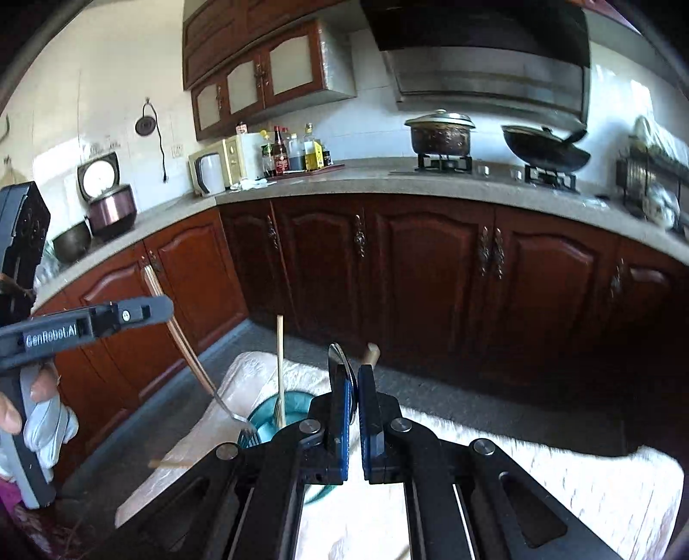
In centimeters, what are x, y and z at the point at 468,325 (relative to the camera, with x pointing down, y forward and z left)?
(6.6, 82.8, -40.9)

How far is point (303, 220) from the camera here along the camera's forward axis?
0.940 m

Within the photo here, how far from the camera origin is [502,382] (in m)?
0.862

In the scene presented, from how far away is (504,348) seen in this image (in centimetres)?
79.0

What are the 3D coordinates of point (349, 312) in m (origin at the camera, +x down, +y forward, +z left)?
(0.024, 1.080, -0.009)

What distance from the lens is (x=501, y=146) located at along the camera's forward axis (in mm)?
867

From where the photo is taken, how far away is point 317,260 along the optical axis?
1014 mm

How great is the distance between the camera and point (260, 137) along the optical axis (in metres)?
1.156

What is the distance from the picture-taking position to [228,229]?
118.8 centimetres

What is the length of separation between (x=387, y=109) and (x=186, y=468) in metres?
1.483

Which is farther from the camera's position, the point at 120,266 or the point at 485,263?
the point at 120,266

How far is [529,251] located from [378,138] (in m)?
0.940

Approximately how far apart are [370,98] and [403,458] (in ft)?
4.743

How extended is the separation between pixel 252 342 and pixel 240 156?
3.335 ft

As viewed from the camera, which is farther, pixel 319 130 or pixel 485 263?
pixel 319 130

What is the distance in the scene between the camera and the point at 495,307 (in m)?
0.740

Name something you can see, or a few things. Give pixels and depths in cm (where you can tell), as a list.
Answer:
- cup (297, 407): 27.4 cm
- white quilted cloth (560, 474)
- metal spoon (338, 358)

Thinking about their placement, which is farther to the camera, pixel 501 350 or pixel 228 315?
pixel 228 315
